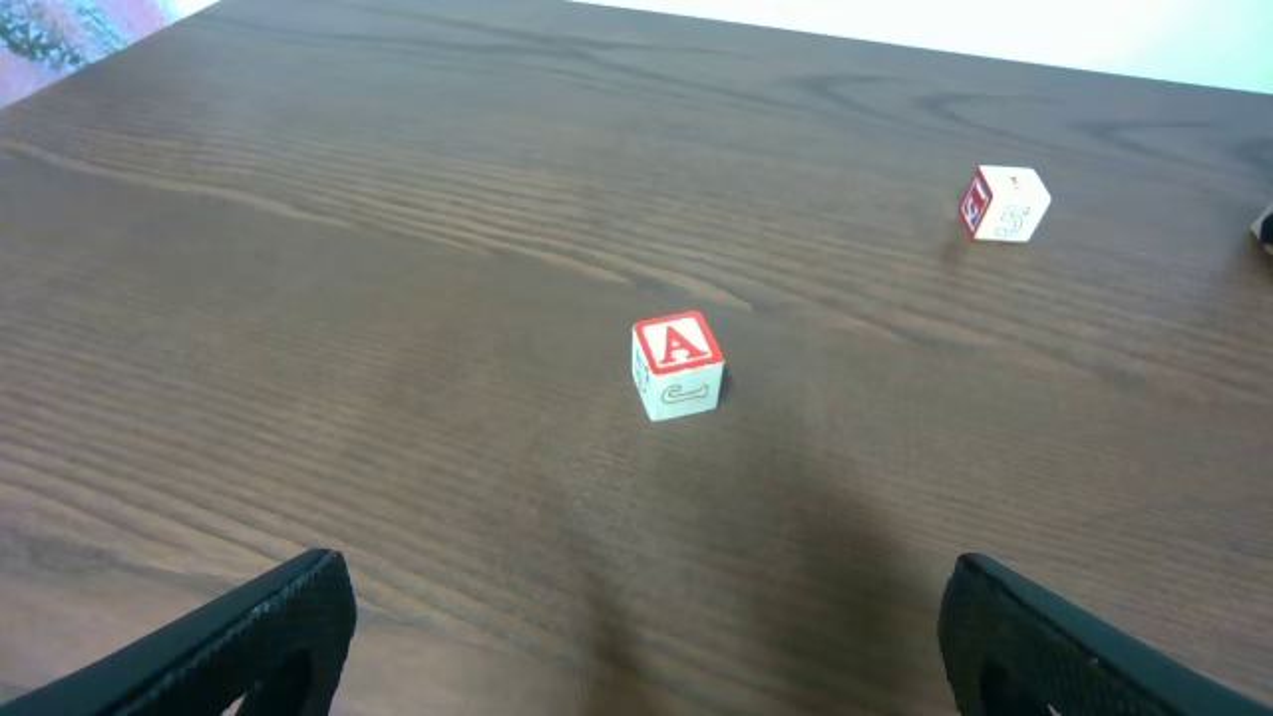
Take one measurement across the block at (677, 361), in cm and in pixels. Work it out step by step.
Physical size: about 4.1 cm
Edge pixels: (668, 317), (688, 414)
Size in pixels = sqrt((688 - 668)^2 + (414 - 317)^2) = 99 px
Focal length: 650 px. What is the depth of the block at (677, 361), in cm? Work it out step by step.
Depth = focal length * physical size / size in pixels = 650 * 4.1 / 99 = 26.9 cm
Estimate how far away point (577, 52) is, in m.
0.499
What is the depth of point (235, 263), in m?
0.327
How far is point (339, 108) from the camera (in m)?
0.435
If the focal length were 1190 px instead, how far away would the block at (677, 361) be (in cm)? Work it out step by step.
Depth = focal length * physical size / size in pixels = 1190 * 4.1 / 99 = 49.3 cm
